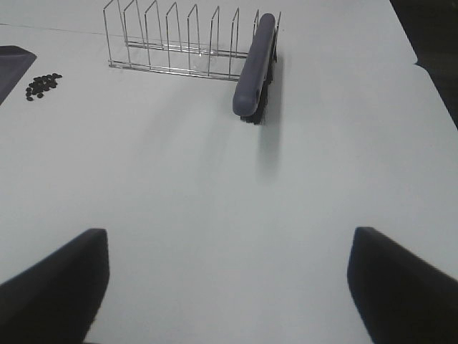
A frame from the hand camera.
### To center the brush at (255, 68) on the gripper's axis, what sideways and vertical motion is required?
right by 0.041 metres, then up by 0.019 metres

### How far past the fingertips, in the pointing direction, is the brush at (255, 68)?
~0.356 metres

